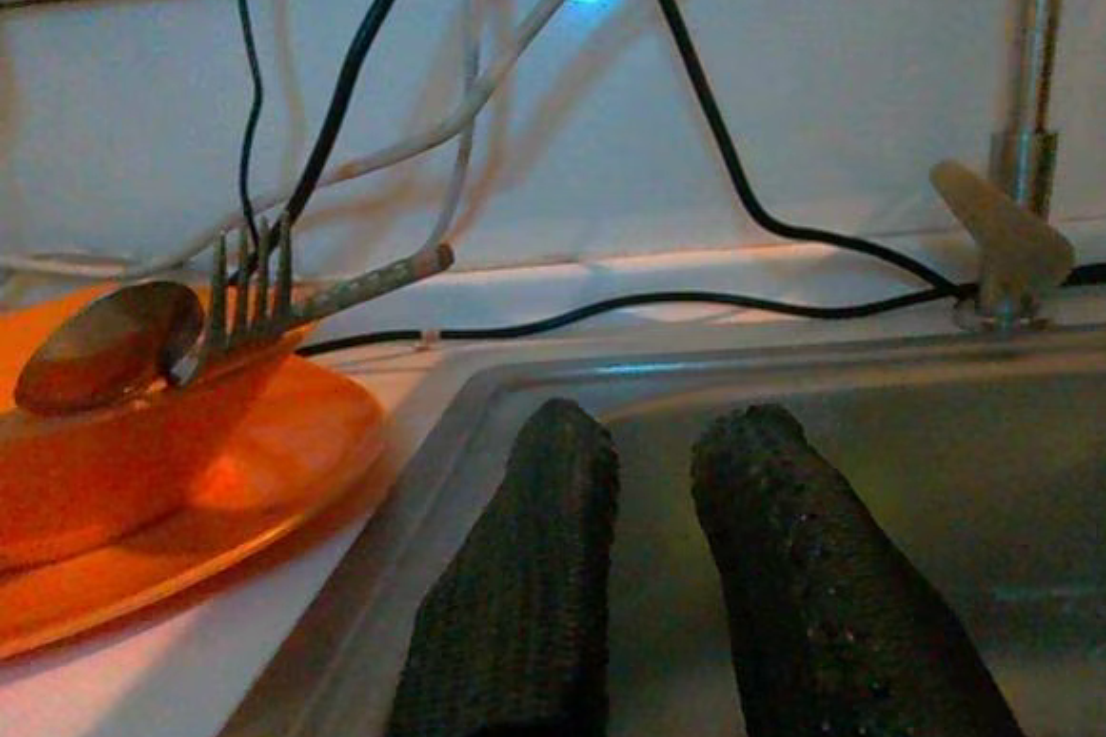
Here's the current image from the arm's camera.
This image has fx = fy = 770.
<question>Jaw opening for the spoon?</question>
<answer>2.6 cm</answer>
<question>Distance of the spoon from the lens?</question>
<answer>19.8 cm</answer>
